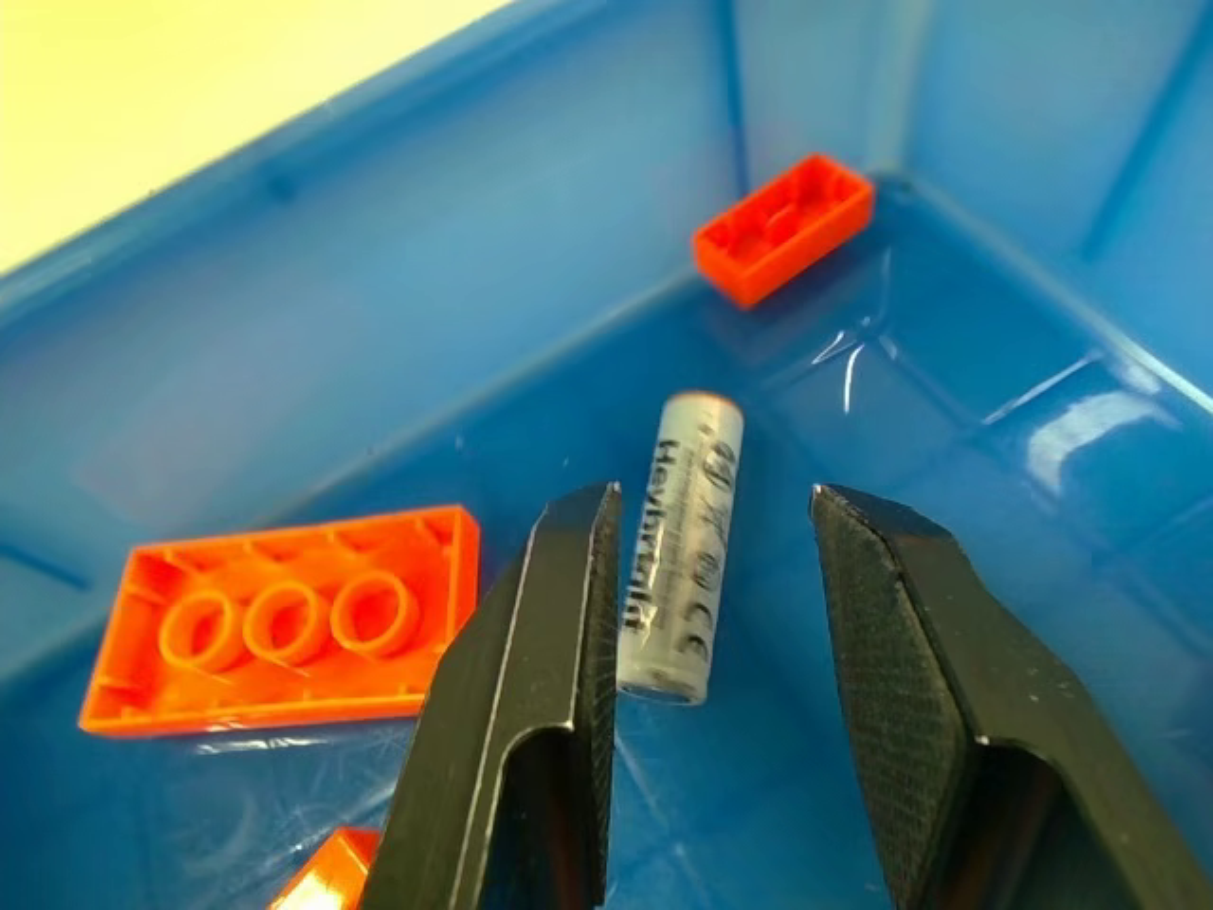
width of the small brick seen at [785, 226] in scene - 1.9 centimeters
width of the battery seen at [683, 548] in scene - 1.5 centimeters
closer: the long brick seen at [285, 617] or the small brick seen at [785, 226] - the long brick
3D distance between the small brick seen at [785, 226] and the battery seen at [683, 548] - 7.2 centimeters
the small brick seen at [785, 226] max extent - 3.6 centimeters
